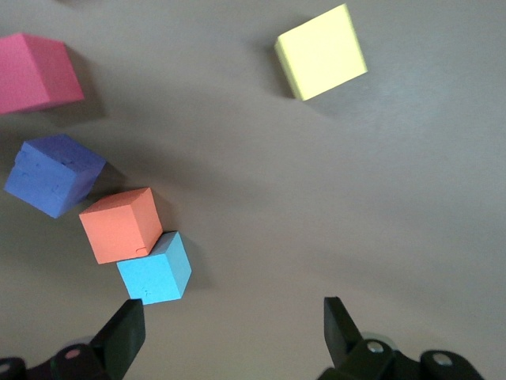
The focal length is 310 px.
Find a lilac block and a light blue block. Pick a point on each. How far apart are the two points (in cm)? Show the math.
Lilac block: at (55, 172), depth ≈ 30.8 cm
Light blue block: at (156, 277), depth ≈ 34.5 cm
Gap across the image ≈ 14.8 cm
Depth gap = 34.5 − 30.8 = 3.7 cm
Straight-line distance = √(gap across the image² + depth gap²) = √(14.8² + 3.7²) = 15.3 cm
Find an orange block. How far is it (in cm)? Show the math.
Pixel: (122, 225)
Edge pixels: (87, 237), (158, 217)
Apparent span = √((158 − 87)² + (237 − 217)²) = 74 px
Real span ≈ 8.0 cm
Depth = focal length × real span / apparent span = 310 × 8.0 / 74 = 33.5 cm
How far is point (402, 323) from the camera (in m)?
0.425
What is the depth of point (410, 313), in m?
0.419
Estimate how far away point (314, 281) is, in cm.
40.8
